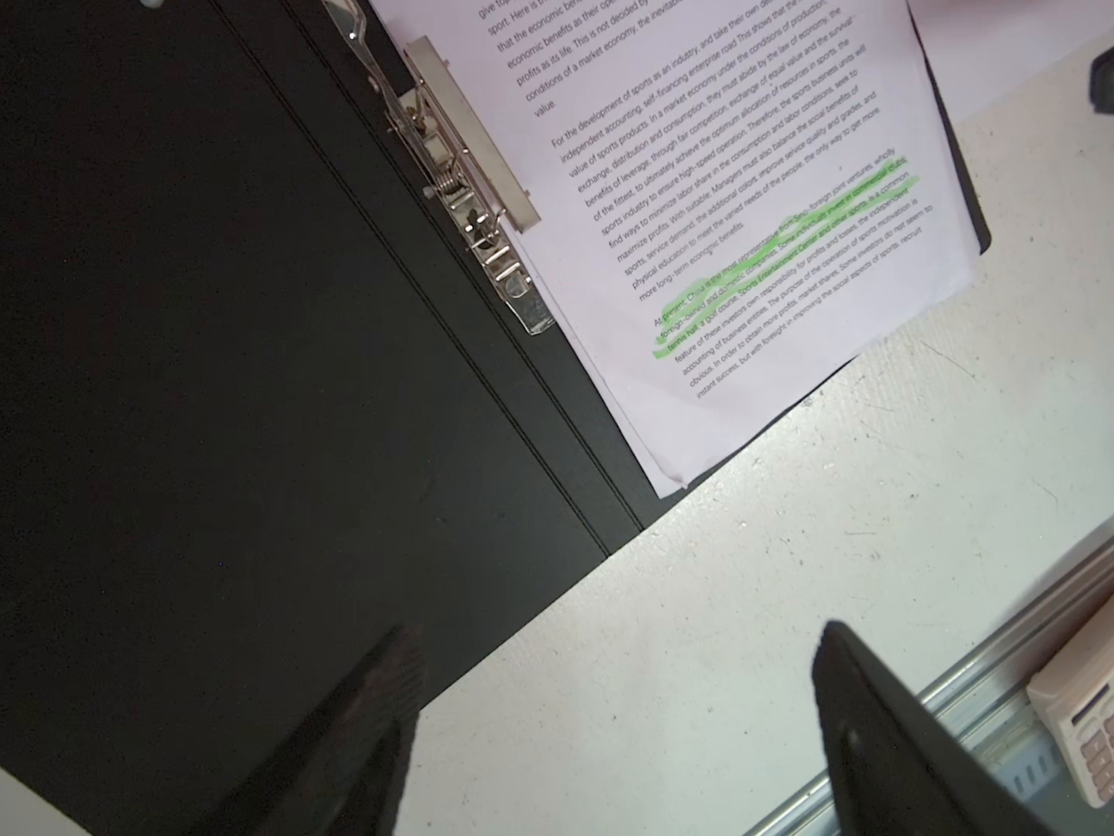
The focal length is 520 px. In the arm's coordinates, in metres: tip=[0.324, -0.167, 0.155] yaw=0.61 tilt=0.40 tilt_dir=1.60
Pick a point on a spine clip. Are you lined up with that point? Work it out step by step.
Spine clip: at (459, 175)
Going straight down, the gripper lands at: (530, 444)
Gap right in the picture ~ -0.027 m
Gap up in the picture ~ 0.106 m
Picture right, in the arm's axes = (cos(yaw), sin(yaw)) = (cos(0.61), sin(0.61)) = (0.820, 0.573)
Picture up, in the arm's axes = (-sin(yaw), cos(yaw)) = (-0.573, 0.820)
Move = gap right * picture right + gap up * picture up = -0.027 * (0.820, 0.573) + 0.106 * (-0.573, 0.820) = (-0.083, 0.071) m
Target = tip + move = (0.324, -0.167) + (-0.083, 0.071) = (0.241, -0.096) m
Distance to move = sqrt((-0.083)**2 + 0.071**2) = 0.109 m
Lined up (within 0.02 m)? 0.109 >= 0.02, so no
